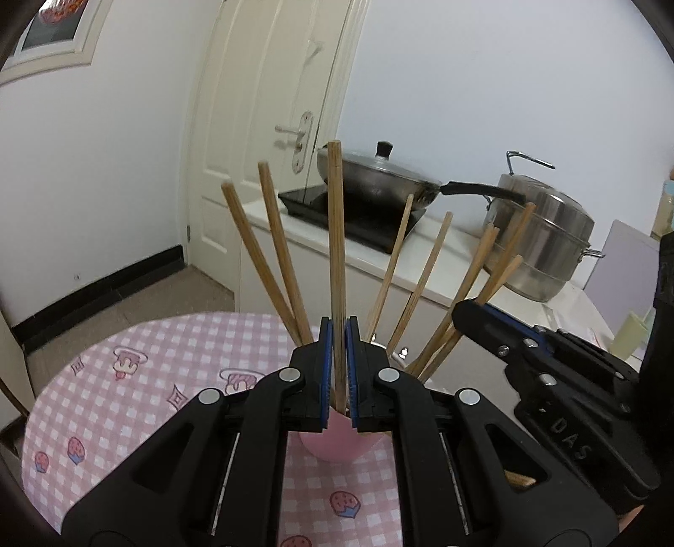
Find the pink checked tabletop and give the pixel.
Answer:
[127,404]

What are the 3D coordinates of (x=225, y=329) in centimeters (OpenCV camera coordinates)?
(-15.4, 9.4, 31.9)

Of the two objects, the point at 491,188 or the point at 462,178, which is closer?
the point at 491,188

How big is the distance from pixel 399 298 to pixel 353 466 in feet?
0.952

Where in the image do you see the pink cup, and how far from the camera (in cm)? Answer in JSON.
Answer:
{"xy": [337, 442], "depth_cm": 17.1}

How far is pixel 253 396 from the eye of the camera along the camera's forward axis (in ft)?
0.220

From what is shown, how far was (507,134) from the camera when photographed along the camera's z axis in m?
0.622

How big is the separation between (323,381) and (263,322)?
29.4 cm

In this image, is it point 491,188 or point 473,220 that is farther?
point 473,220

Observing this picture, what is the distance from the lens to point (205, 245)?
1.426m

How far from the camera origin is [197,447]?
0.044m

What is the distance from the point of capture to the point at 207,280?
58.12 inches

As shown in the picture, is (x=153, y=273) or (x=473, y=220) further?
(x=153, y=273)

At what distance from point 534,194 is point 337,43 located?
2.771ft

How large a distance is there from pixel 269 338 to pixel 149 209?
141.4 centimetres

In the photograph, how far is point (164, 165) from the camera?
46.79 inches

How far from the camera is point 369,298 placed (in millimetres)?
456

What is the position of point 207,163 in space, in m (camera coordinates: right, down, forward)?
(-0.709, -0.515, 1.206)

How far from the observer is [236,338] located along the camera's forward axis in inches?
12.20
